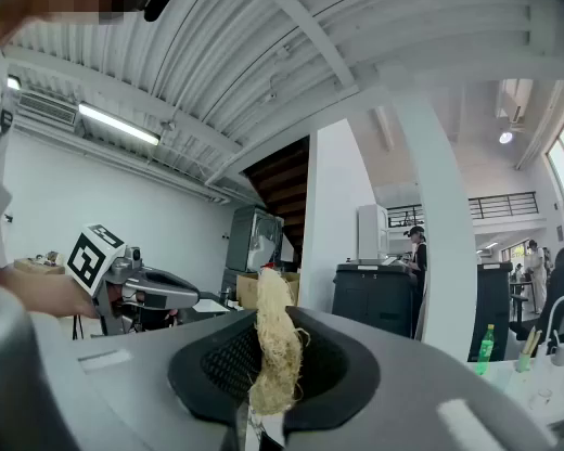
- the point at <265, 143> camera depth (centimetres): 185.8
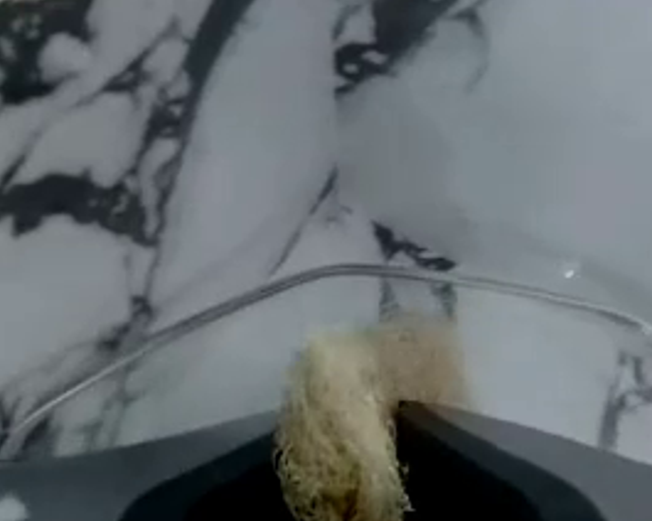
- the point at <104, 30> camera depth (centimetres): 7.4
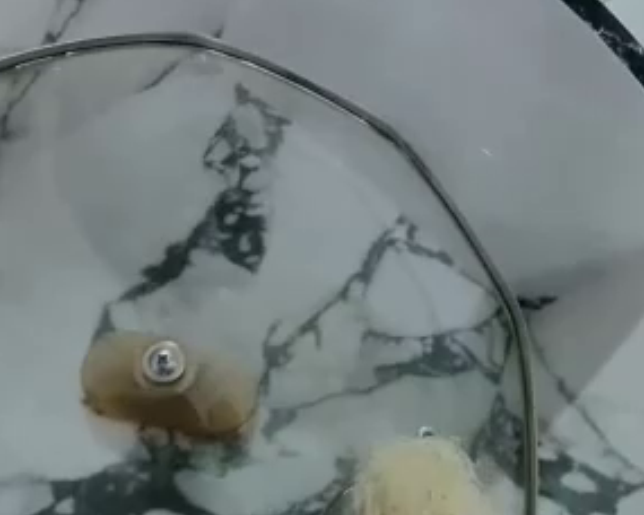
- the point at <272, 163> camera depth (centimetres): 23.9
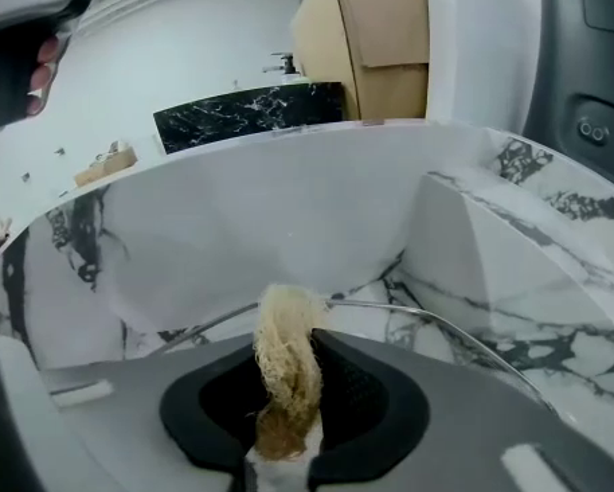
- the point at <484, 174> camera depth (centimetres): 15.1
